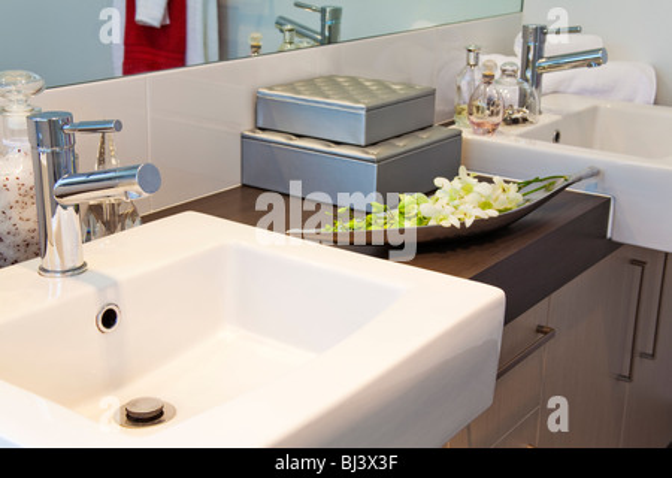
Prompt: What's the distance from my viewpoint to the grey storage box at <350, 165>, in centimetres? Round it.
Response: The camera is 185 cm from the grey storage box at <350, 165>.

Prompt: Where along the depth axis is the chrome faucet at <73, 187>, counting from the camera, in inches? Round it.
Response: 58 in from the camera.

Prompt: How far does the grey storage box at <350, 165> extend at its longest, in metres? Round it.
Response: About 0.29 m, I think.

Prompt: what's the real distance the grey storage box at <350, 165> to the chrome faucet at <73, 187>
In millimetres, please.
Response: Looks like 480 mm.

